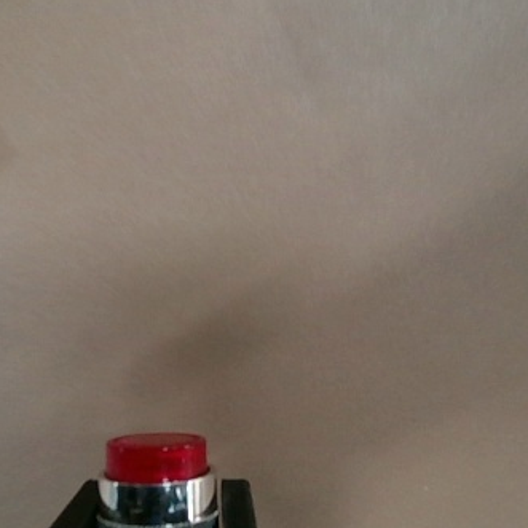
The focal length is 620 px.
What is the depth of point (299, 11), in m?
0.16
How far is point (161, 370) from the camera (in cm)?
18.2
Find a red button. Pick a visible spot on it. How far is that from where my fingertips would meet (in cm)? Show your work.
Where the fingertips would meet: at (163, 515), depth ≈ 16.4 cm
Red button: at (139, 458), depth ≈ 13.4 cm
Ahead = object depth - fingertip depth = 13.4 - 16.4 = -3.0 cm
Right of the fingertips ≈ -0.3 cm
Down from the fingertips ≈ -2.4 cm
Straight-line distance = √(ahead² + right² + down²) = √((-3.0)² + (-0.3)² + (-2.4)²) = 3.9 cm
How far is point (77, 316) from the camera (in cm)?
17.9
